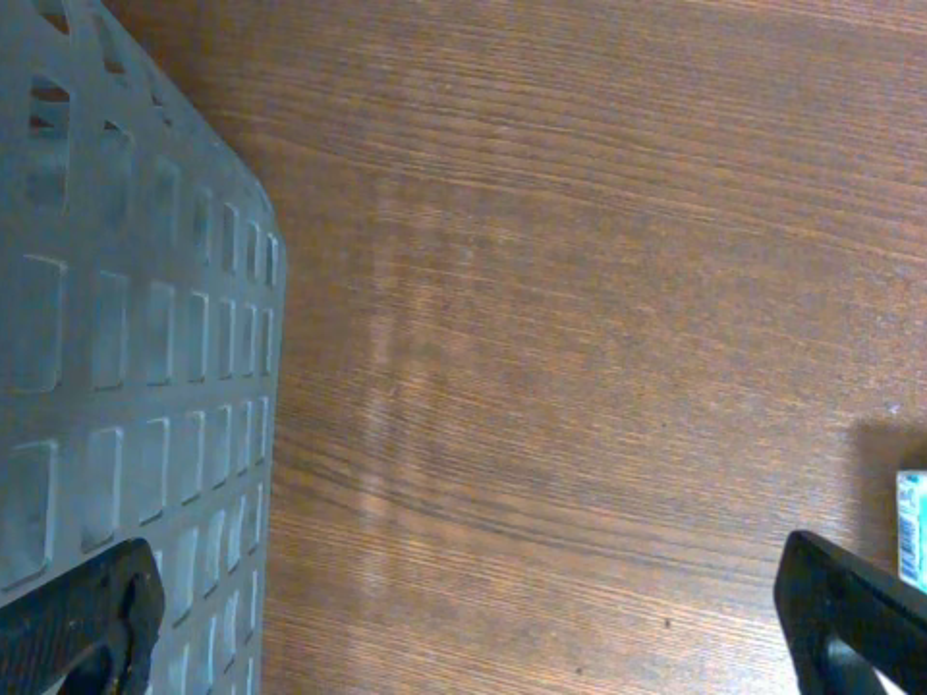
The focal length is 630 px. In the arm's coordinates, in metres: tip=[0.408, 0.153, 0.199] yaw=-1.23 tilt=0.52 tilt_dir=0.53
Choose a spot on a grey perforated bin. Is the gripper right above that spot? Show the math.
Grey perforated bin: pixel (70, 253)
Going straight down, the gripper lands at: (518, 441)
Gap right in the image: about -0.092 m
Gap up in the image: about 0.055 m
Image right, in the arm's axes = (cos(yaw), sin(yaw)) = (cos(-1.23), sin(-1.23)) = (0.334, -0.942)
Image up, in the arm's axes = (-sin(yaw), cos(yaw)) = (0.942, 0.334)
Move = gap right * image right + gap up * image up = -0.092 * (0.334, -0.942) + 0.055 * (0.942, 0.334) = (0.021, 0.105) m
Target = tip + move = (0.408, 0.153) + (0.021, 0.105) = (0.429, 0.258) m
Length of the move = sqrt(0.021^2 + 0.105^2) = 0.107 m
Lined up (within 0.02 m)? 0.107 >= 0.02, so no
